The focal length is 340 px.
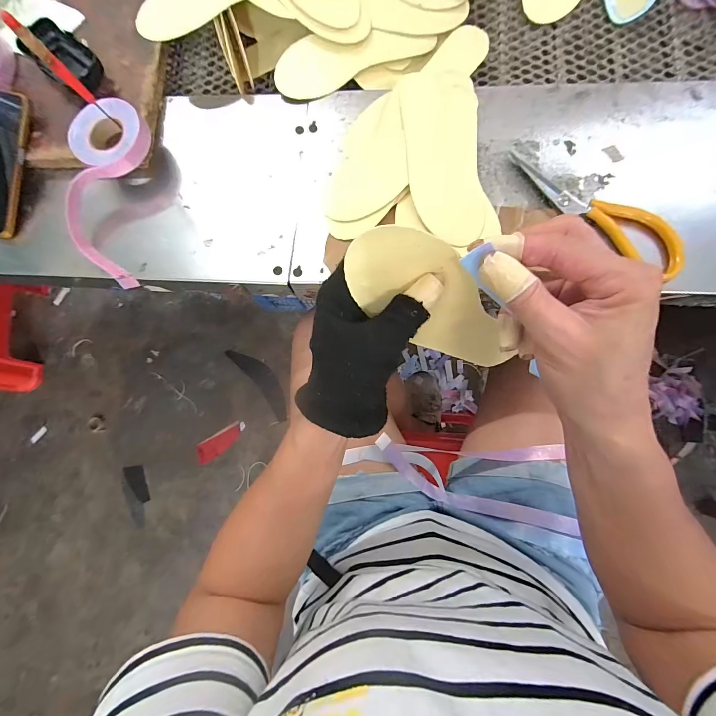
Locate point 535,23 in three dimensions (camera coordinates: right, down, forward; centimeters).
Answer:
(21.4, -40.4, 41.0)

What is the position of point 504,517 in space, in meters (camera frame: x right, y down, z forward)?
(0.172, 0.187, 0.399)

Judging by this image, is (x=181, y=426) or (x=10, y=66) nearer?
(x=10, y=66)

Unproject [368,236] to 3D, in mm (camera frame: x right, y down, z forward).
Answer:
(5, -63, 175)

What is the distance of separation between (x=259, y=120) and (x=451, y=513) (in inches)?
20.83

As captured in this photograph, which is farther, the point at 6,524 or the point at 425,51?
the point at 6,524

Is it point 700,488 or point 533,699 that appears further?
point 700,488

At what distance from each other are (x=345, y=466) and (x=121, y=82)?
0.533m

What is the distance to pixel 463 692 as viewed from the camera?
0.166 metres

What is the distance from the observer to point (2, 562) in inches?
42.51

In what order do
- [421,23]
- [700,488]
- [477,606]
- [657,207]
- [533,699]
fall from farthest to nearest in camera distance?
[700,488] → [421,23] → [657,207] → [477,606] → [533,699]

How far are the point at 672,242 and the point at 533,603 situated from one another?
354 millimetres

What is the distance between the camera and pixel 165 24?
14.52 inches

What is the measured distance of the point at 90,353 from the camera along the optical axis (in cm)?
115.8

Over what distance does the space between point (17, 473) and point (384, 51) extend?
1526 mm

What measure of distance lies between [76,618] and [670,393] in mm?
1898

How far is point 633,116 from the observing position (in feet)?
1.153

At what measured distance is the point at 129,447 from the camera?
3.558ft

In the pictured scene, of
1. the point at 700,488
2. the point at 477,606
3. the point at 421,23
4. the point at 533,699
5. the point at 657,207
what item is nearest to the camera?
the point at 533,699

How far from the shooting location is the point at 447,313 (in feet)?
0.752

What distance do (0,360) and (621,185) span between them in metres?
1.545

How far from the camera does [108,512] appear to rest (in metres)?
1.048

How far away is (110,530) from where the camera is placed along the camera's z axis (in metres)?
1.040
